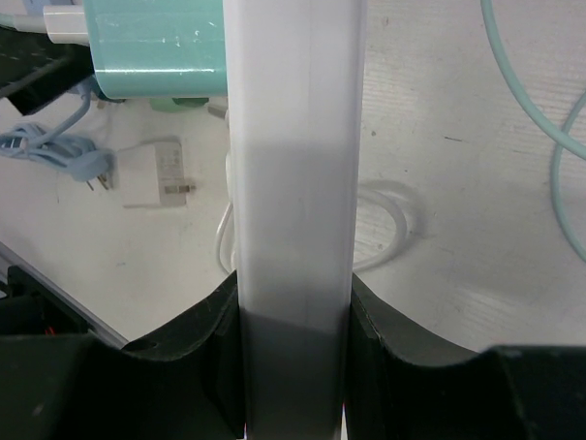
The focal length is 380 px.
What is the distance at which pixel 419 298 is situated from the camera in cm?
23.1

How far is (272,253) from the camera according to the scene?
9.0cm

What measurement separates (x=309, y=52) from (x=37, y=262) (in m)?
0.582

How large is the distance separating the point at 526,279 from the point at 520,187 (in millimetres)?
49

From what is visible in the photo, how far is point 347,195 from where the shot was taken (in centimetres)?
8.6

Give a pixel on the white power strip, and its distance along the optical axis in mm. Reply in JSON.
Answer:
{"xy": [293, 135], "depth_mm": 81}

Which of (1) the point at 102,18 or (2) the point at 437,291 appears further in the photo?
(2) the point at 437,291

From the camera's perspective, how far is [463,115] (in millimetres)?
208

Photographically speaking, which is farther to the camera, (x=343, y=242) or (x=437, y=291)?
(x=437, y=291)

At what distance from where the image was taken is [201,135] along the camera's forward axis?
0.322 m

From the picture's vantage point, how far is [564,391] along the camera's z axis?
3.0 centimetres

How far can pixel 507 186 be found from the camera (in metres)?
0.199

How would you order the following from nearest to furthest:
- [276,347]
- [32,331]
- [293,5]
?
[293,5], [276,347], [32,331]

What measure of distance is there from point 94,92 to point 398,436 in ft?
1.315

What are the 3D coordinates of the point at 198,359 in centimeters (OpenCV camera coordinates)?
(-1.7, 2.4, 6.6)

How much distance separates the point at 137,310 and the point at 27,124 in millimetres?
279

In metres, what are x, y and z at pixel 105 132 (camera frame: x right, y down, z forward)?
(-0.197, -0.092, 0.401)

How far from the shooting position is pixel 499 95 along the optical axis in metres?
0.198
